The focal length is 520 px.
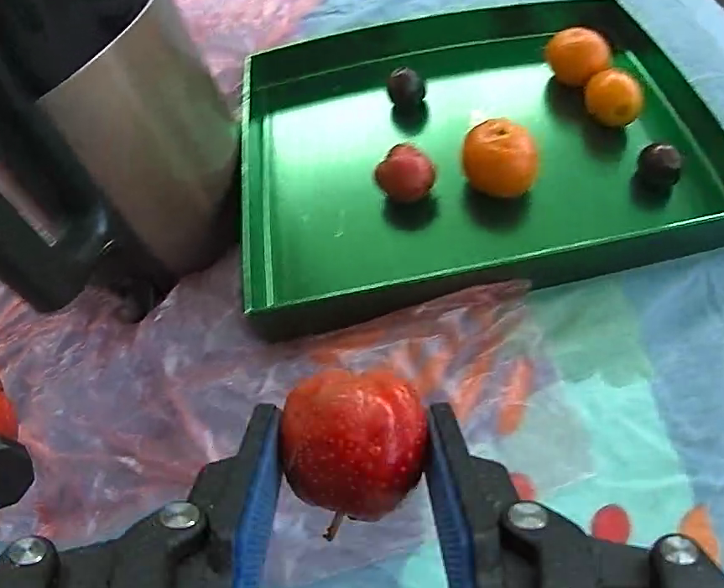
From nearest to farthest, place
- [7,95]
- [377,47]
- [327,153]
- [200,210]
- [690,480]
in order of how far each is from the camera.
1. [7,95]
2. [690,480]
3. [200,210]
4. [327,153]
5. [377,47]

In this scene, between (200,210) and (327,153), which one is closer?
(200,210)

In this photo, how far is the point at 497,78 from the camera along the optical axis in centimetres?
33.6

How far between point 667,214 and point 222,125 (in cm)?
26.4

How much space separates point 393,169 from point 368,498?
8.16 inches

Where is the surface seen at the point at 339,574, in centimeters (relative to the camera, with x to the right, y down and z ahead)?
(-1.0, 12.4, 20.4)

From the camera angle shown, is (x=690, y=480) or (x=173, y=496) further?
(x=173, y=496)

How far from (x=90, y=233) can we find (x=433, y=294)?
167 millimetres

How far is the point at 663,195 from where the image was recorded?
270 mm

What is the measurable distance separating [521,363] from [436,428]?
136 millimetres

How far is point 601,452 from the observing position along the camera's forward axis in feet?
0.697

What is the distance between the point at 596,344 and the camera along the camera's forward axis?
234 millimetres

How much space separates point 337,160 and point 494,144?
0.105 meters

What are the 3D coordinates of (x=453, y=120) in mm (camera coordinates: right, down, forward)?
(60, -114, 322)

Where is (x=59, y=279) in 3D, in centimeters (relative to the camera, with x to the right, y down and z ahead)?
(-12.4, -0.5, 18.6)

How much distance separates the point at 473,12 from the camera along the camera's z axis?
33.5cm

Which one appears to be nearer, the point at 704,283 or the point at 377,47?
the point at 704,283

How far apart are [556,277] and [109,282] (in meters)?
0.251

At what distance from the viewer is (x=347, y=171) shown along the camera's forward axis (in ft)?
1.034

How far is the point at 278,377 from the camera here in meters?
0.241

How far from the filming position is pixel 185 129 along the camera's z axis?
0.794ft

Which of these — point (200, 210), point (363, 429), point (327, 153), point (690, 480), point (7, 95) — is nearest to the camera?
point (363, 429)

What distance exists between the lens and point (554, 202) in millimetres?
279
